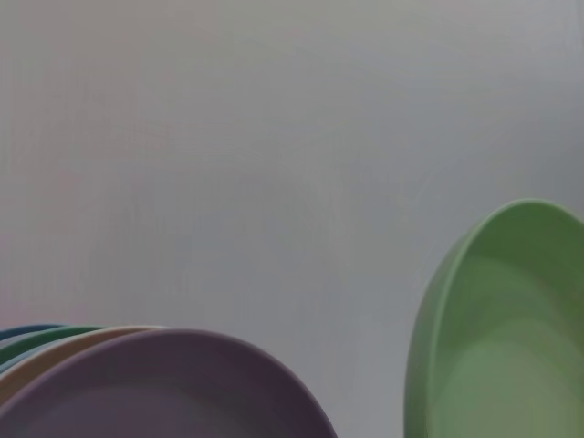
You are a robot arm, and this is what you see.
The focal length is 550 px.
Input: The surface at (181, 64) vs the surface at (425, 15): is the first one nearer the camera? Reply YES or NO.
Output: YES.
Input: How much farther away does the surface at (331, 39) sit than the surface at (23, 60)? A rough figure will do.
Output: 7 in.
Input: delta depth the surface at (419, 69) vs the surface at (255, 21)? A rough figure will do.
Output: 4 in.
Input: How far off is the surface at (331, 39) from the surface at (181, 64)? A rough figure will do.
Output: 7 in.
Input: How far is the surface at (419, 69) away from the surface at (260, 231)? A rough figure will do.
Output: 12 in.
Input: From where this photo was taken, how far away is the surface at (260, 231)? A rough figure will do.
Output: 21 in.
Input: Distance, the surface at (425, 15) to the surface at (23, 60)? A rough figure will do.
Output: 18 in.
